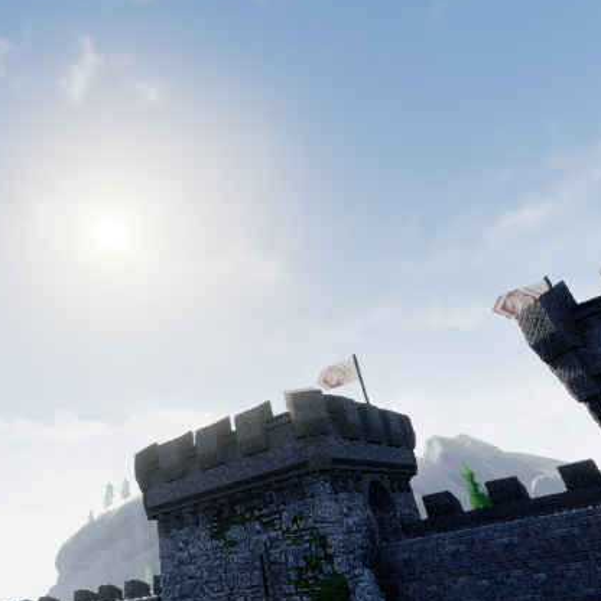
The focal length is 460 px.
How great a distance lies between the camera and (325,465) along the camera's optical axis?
19.0m

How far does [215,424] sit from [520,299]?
16843 mm

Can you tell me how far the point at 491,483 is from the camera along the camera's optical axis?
885 inches

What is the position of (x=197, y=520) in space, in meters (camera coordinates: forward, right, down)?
(21.51, -5.02, 10.40)

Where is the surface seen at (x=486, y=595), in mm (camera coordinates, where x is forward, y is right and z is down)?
(17710, 6320, 10469)

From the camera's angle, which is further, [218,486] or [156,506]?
[156,506]

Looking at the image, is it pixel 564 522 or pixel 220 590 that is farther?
pixel 220 590

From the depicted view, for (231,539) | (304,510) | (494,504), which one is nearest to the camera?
(304,510)

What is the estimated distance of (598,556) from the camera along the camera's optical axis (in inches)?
651

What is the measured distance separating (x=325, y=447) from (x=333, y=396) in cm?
302

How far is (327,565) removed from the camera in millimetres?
17980

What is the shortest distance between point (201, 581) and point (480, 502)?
16.5 meters

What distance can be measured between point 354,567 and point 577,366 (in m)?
10.7

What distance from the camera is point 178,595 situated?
20988 millimetres

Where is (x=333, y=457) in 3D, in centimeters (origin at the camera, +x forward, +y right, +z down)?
(1956, 113, 650)

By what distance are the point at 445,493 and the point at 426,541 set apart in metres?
4.57

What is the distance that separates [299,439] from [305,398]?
1.72 m

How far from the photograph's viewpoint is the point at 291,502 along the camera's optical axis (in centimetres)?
1947

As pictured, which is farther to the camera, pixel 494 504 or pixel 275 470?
pixel 494 504

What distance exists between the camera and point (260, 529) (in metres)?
19.8

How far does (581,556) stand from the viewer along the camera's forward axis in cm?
1676

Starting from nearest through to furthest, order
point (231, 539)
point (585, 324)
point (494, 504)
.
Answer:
point (585, 324) → point (231, 539) → point (494, 504)

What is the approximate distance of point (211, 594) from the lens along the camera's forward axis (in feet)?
66.1
